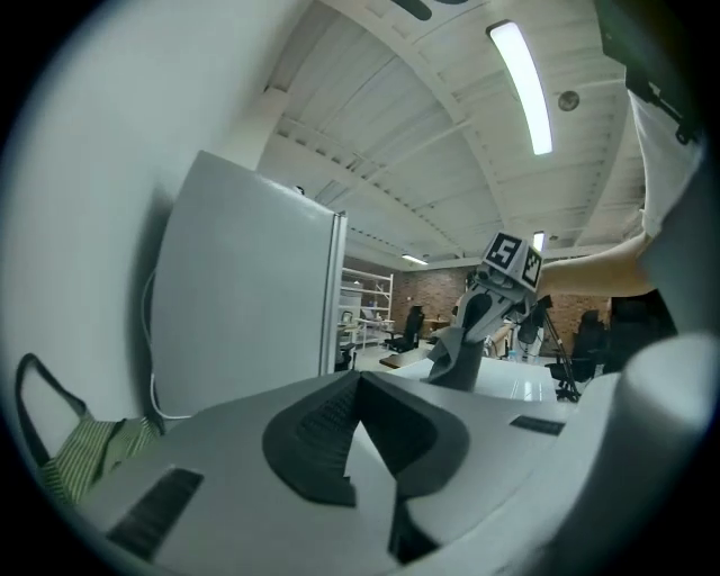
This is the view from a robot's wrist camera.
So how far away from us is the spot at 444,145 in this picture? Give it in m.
1.61 m.
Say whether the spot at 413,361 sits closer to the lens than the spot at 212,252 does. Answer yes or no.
No.
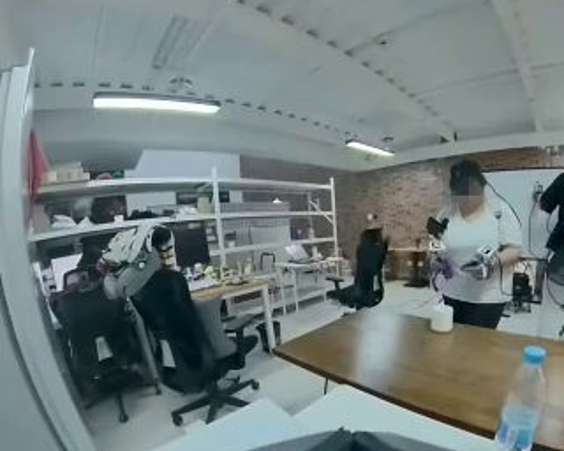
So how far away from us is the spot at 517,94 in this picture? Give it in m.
2.75 m.
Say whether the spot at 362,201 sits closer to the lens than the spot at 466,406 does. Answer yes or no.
No.
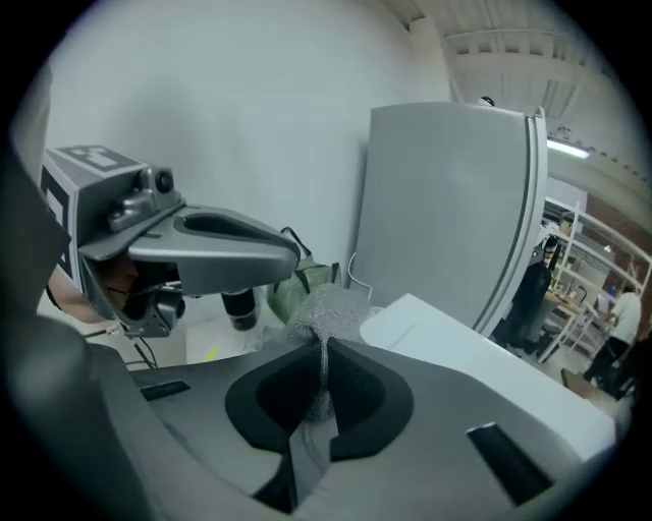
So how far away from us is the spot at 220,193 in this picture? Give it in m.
0.41 m.
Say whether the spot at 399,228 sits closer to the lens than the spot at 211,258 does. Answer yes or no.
No.
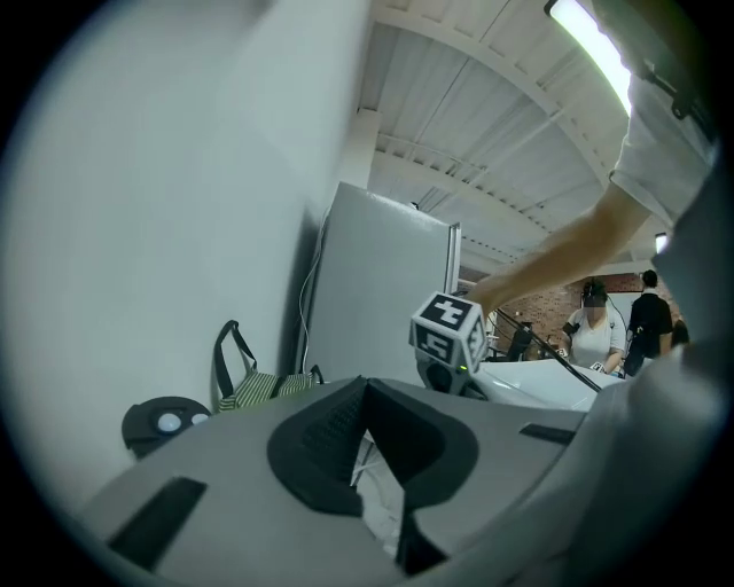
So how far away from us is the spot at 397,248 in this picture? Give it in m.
0.66 m.
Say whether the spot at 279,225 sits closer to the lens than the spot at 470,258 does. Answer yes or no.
Yes.
